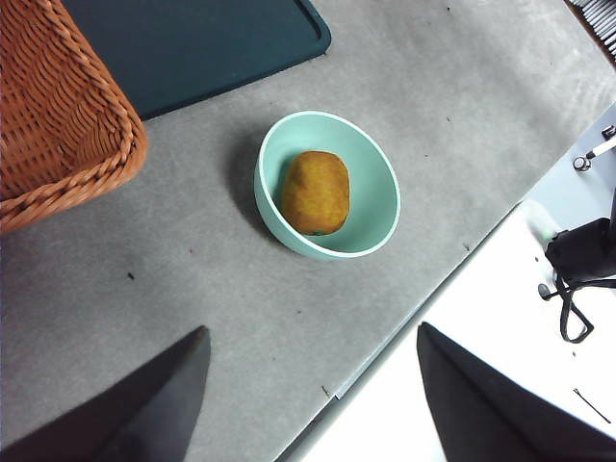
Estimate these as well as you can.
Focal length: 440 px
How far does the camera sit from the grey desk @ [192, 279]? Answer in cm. 30.5 centimetres
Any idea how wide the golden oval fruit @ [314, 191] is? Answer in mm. 54 millimetres
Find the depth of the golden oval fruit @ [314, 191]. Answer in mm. 329 millimetres
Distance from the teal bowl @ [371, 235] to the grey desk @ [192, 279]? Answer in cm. 14.0 centimetres
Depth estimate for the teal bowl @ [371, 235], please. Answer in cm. 34.7 centimetres
